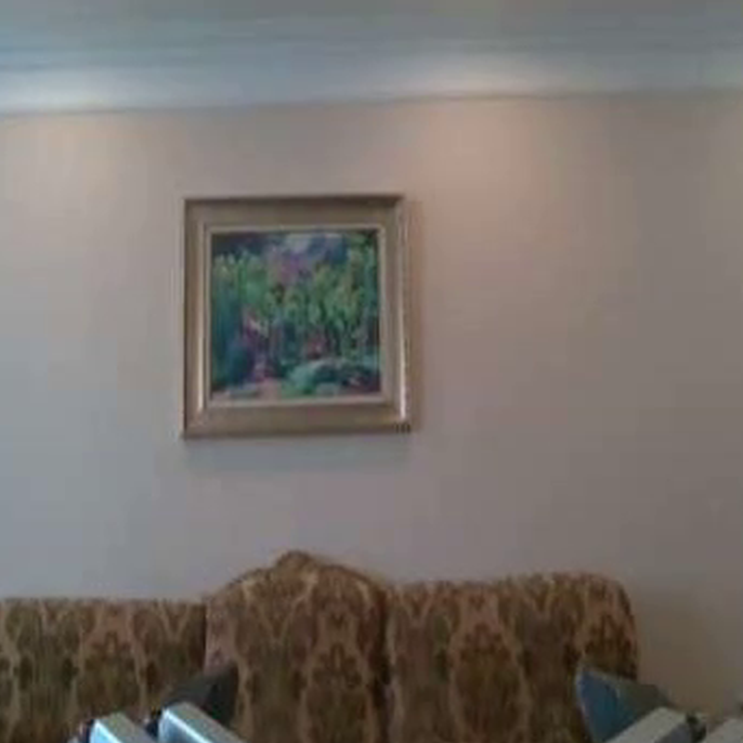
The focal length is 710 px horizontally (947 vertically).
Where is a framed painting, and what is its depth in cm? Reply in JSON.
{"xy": [297, 315], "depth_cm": 247.0}
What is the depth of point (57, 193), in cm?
252.2
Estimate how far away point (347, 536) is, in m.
2.361
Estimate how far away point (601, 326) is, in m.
2.477
